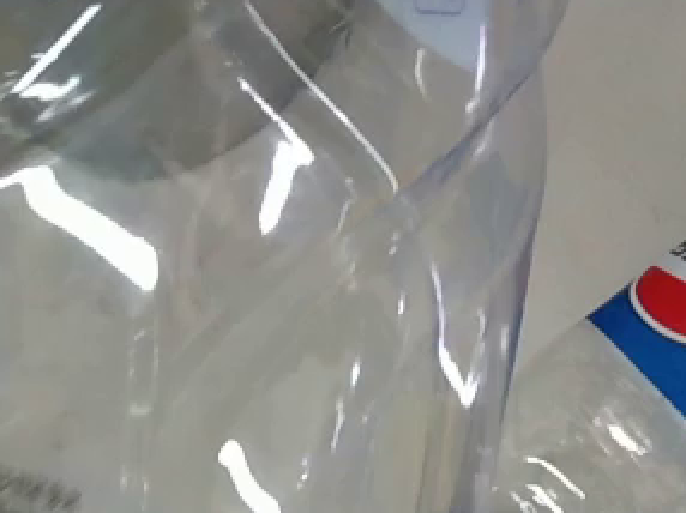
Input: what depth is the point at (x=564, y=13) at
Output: 41.8cm.
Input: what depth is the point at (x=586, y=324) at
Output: 29.7cm.
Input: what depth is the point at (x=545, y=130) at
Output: 39.4cm.
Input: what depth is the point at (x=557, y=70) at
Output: 41.3cm.
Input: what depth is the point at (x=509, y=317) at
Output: 34.9cm.
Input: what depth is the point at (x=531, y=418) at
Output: 31.7cm.
